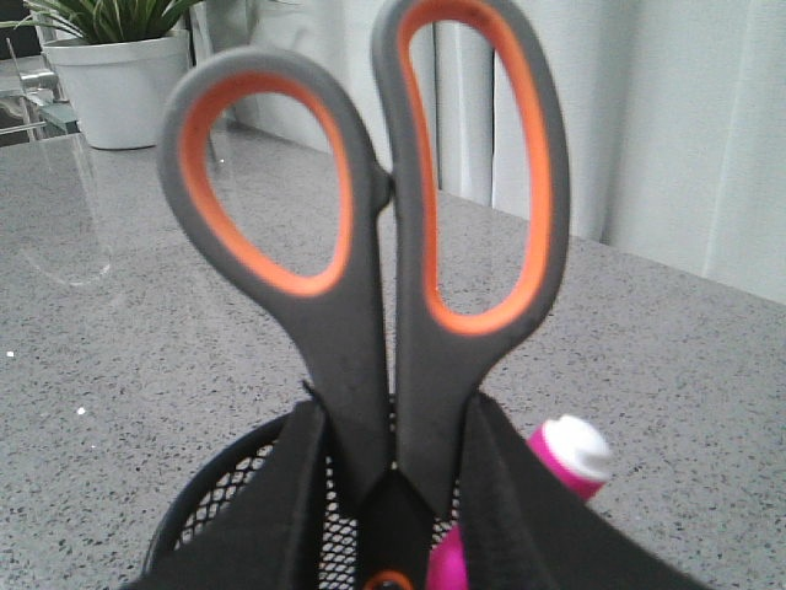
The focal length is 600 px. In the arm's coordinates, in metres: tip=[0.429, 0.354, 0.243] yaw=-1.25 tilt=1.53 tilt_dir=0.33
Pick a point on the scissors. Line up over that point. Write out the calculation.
Scissors: at (367, 245)
Where the gripper would land: (401, 445)
Offset right in the image ≈ -0.003 m
Offset up in the image ≈ -0.002 m
Image right, in the arm's axes = (cos(yaw), sin(yaw)) = (cos(-1.25), sin(-1.25)) = (0.315, -0.949)
Image up, in the arm's axes = (-sin(yaw), cos(yaw)) = (0.949, 0.315)
Move = offset right × image right + offset up × image up = -0.003 × (0.315, -0.949) + (-0.002) × (0.949, 0.315) = (-0.003, 0.002) m
Target = tip + move = (0.429, 0.354) + (-0.003, 0.002) = (0.426, 0.356) m
Distance to move = √((-0.003)² + 0.002²) = 0.004 m
Lined up to begin with (within 0.02 m)? 0.004 < 0.02, so yes
